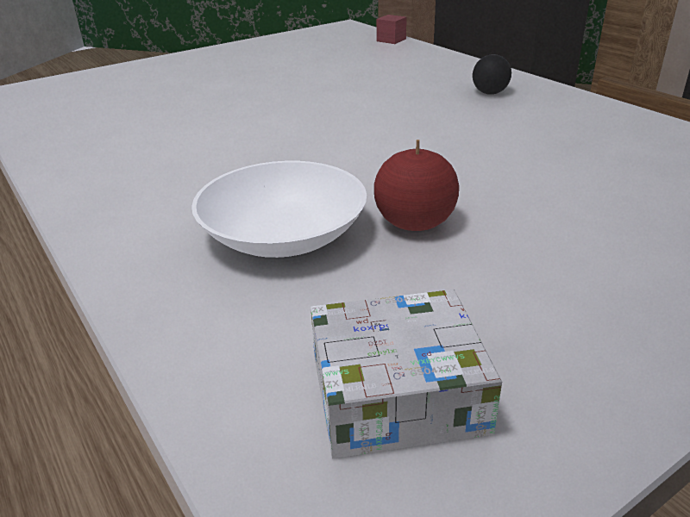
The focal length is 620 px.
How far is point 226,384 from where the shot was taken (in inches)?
13.10

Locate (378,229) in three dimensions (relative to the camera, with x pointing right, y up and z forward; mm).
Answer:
(25, 21, 463)

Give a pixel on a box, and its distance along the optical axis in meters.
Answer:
(402, 373), 0.284 meters

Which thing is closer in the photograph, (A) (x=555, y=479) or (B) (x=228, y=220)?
(A) (x=555, y=479)

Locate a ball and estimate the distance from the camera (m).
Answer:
[492, 74], 0.674 m

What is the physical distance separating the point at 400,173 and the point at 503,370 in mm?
157

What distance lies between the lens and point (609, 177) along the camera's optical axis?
0.52 metres

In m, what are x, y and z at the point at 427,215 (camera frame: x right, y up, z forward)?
(0.057, 0.030, 0.430)

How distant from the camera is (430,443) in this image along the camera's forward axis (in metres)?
0.29

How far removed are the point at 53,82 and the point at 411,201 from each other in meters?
0.58

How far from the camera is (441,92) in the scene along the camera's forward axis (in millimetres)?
714

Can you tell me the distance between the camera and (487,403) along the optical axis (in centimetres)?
28.6

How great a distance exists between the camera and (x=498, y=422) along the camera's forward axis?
30.6 centimetres

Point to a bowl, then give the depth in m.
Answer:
(279, 207), 0.486 m

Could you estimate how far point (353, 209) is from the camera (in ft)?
1.47

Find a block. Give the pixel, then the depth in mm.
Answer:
(391, 28), 885 mm

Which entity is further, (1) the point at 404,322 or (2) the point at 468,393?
(1) the point at 404,322

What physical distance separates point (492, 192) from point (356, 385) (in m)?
0.28

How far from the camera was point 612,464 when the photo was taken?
283 mm

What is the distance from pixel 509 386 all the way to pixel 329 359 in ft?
0.33

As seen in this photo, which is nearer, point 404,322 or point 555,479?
point 555,479
